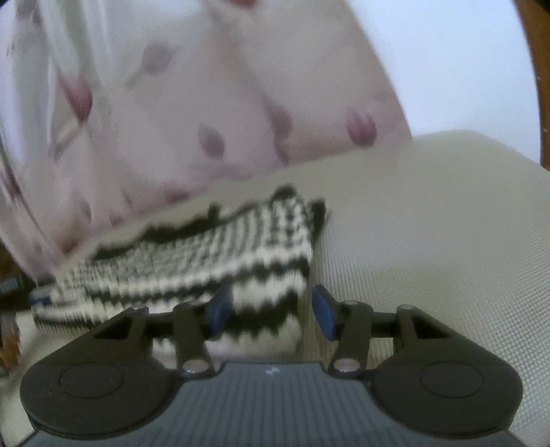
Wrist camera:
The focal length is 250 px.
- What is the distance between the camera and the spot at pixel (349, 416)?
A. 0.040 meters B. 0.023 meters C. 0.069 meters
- A.
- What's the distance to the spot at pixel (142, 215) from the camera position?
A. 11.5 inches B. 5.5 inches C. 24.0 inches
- C.
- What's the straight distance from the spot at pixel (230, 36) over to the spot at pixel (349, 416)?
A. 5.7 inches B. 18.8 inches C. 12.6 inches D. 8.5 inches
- B.
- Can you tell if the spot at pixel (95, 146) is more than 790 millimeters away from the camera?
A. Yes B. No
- B.
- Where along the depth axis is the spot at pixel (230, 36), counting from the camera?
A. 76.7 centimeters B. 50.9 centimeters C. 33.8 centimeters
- C.
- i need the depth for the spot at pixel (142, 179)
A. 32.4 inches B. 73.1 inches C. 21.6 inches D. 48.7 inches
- C.
